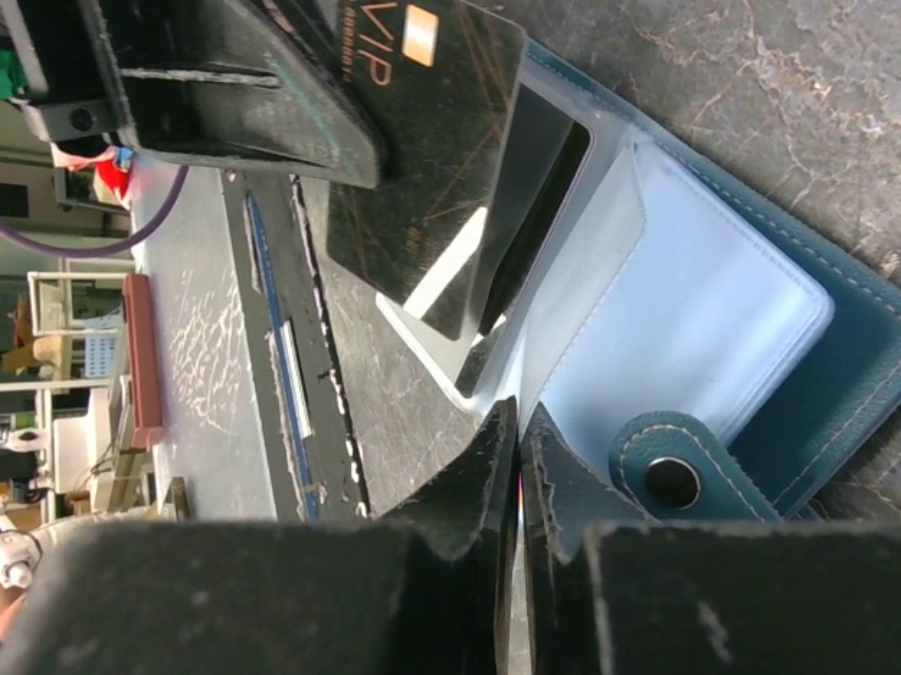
Going 2 cm along the direction the fingers point: short of the dark card still?
(A) Yes
(B) No
Answer:
(A)
Tell me whether the dark card is left or right of the end effector.
(A) left
(B) right
Answer:
(A)
